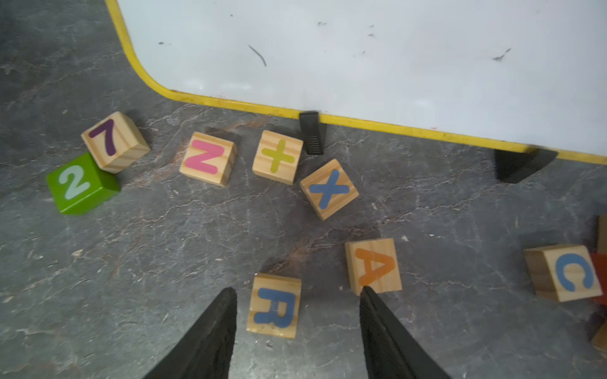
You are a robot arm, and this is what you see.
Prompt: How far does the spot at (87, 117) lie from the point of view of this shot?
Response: approximately 166 mm

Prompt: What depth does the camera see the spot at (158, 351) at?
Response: approximately 136 mm

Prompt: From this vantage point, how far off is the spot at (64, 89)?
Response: approximately 171 mm

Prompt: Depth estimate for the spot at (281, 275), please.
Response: approximately 146 mm

